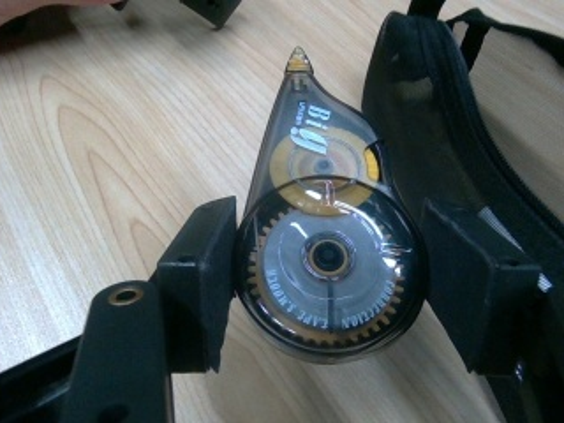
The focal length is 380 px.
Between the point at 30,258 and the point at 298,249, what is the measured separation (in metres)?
0.14

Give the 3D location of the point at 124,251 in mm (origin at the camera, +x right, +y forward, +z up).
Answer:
(-71, 173, -18)

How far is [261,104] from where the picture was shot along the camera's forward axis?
22.8 cm

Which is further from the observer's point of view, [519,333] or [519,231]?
[519,231]

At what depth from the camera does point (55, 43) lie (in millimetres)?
241

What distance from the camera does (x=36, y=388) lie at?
0.214 feet

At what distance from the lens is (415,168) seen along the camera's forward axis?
16.3cm

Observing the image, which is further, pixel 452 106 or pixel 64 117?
pixel 64 117

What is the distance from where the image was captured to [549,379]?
65 millimetres

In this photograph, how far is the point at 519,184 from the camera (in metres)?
0.11

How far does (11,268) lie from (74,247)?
2.6 cm

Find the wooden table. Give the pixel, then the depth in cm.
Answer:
[50, 177], 19.0 cm

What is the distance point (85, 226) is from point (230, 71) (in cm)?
12.9

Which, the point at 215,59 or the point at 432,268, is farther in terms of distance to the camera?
the point at 215,59

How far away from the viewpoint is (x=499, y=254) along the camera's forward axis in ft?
0.24

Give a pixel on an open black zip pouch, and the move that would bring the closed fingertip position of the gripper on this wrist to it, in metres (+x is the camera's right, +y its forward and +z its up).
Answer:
(448, 133), offset (0.049, 0.025, 0.037)

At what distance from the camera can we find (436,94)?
14.6cm

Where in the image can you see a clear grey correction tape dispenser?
(314, 159)

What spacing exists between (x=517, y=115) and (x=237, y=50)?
18.7 centimetres

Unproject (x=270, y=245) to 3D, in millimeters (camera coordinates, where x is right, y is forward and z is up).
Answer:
(-3, 91, -8)
